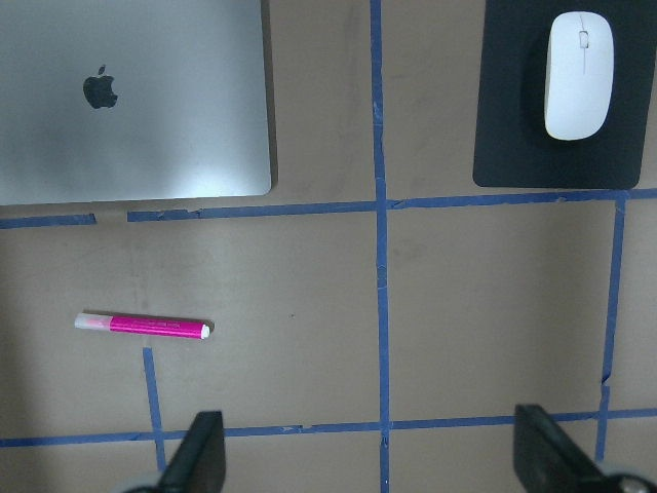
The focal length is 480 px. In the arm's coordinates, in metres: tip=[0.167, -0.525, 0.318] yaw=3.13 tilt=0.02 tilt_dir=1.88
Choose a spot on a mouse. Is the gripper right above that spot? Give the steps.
Mouse: at (580, 45)
Going straight down, the gripper lands at: (341, 261)
Error right in the picture ≈ 0.215 m
Error up in the picture ≈ 0.195 m
Picture right, in the arm's axes = (cos(yaw), sin(yaw)) = (cos(3.13), sin(3.13)) = (-1.000, 0.012)
Picture up, in the arm's axes = (-sin(yaw), cos(yaw)) = (-0.012, -1.000)
Move = error right * picture right + error up * picture up = 0.215 * (-1.000, 0.012) + 0.195 * (-0.012, -1.000) = (-0.217, -0.192) m
Goal = tip + move = (0.167, -0.525) + (-0.217, -0.192) = (-0.050, -0.717) m
Distance to move = sqrt((-0.217)^2 + (-0.192)^2) = 0.290 m
Lined up (within 0.02 m)? 0.290 >= 0.02, so no
